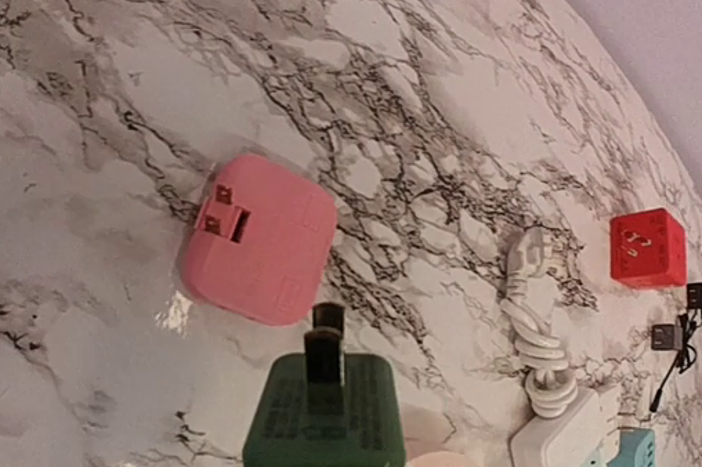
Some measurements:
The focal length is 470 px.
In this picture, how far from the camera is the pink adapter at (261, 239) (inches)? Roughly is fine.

About 7 inches.

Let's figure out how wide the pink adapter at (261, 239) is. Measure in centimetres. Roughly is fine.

Best guess: 6 centimetres.

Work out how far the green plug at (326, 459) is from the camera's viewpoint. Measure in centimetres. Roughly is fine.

Roughly 7 centimetres from the viewpoint.

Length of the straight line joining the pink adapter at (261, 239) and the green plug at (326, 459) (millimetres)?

It comes to 129 millimetres.

